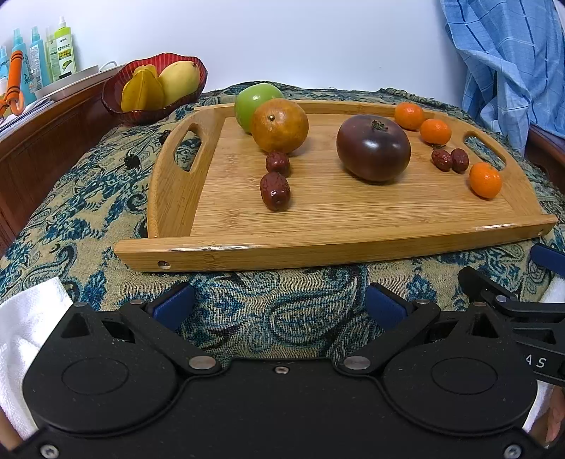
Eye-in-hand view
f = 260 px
Of the surface at (129, 127) and the surface at (444, 200), which has the smaller depth?
The surface at (444, 200).
Work out which of the surface at (197, 184) and the surface at (299, 99) is closer to the camera.
The surface at (197, 184).
For the log: distance between the surface at (444, 200) and the surface at (129, 127)?
505 millimetres.
does the surface at (405, 347) sit closer to the lens than the surface at (309, 304) does
(yes/no)
Yes.
dist the surface at (197, 184) to the surface at (167, 260)?
84 millimetres.
The surface at (167, 260) is how far from the camera?
146 millimetres.
